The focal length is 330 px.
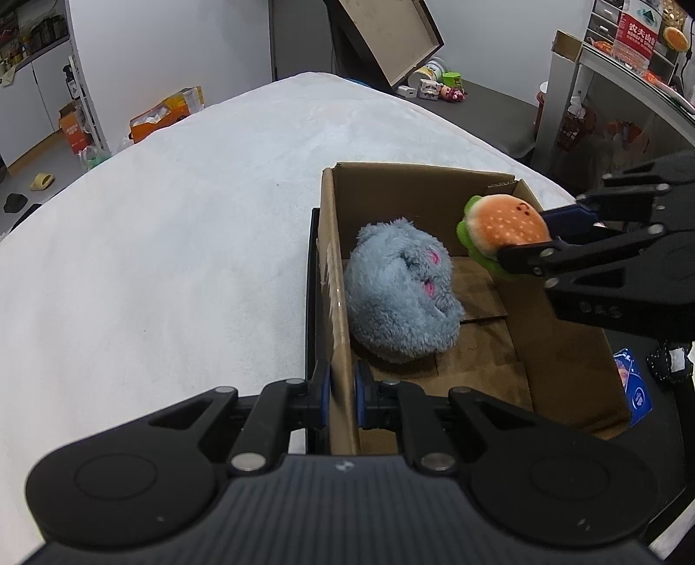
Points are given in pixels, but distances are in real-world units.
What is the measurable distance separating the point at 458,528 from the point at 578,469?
3.1 cm

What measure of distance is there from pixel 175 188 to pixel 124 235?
0.299 feet

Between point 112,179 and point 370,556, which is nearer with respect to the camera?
point 370,556

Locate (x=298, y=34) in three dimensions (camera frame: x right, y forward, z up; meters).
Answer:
(-0.199, 1.115, 1.155)

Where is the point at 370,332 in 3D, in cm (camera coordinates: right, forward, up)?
(1.6, 18.9, -2.4)

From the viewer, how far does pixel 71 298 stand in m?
0.259

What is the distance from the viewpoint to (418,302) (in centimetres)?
18.5

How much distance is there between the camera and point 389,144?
0.418 metres

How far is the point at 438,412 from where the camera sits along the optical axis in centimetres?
9.4

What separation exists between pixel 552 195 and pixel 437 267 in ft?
0.987

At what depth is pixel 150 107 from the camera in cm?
104.4

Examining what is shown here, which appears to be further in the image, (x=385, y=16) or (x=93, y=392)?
(x=385, y=16)

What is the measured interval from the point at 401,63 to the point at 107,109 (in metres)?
1.167

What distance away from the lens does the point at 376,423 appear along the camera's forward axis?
0.098m

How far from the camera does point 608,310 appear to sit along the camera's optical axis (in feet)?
0.293

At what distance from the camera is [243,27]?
3.538 feet

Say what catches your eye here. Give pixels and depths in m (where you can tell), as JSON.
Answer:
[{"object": "blue packet", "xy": [632, 387]}, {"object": "black tray", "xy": [665, 417]}, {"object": "fluffy grey-blue plush", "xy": [402, 300], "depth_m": 0.179}, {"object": "open cardboard box", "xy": [560, 361], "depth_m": 0.174}, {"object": "burger plush", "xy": [504, 228], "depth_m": 0.169}]
